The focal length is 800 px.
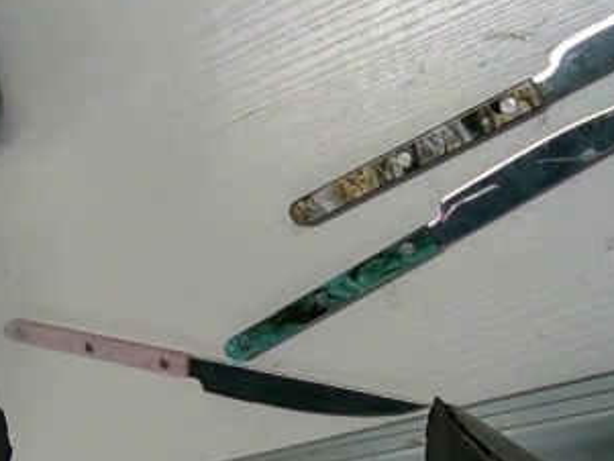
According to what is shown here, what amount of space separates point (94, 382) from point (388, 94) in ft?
0.71

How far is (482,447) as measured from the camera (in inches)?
4.59

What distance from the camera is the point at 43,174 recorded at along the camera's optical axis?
0.42 meters

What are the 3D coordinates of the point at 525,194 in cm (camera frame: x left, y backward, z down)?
(-8.8, -33.4, -1.3)

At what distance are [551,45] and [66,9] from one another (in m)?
0.23

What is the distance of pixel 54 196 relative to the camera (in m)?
0.42

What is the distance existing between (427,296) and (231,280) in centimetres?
9.5

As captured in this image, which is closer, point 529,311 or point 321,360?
point 529,311

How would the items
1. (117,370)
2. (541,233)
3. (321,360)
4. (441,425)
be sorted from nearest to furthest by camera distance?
(441,425), (541,233), (321,360), (117,370)

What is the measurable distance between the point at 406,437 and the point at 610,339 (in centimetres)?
10.1

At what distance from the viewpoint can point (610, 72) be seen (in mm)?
322

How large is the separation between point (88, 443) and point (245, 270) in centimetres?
14.2

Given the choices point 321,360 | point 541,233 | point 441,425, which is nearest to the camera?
point 441,425

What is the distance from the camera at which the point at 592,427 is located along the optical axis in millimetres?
341

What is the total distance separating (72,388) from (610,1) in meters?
0.32

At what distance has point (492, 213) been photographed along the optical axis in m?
0.34

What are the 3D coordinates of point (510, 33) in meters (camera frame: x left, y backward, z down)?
(-0.080, -0.333, -0.076)

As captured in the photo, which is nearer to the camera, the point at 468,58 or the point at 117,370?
the point at 468,58

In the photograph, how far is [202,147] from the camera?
1.262ft

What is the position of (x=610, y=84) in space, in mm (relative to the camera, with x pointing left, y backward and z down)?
(-116, -322, -55)

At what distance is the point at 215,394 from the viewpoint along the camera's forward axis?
15.63 inches

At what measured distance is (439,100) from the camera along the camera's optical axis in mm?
346

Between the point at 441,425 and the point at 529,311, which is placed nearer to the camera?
the point at 441,425
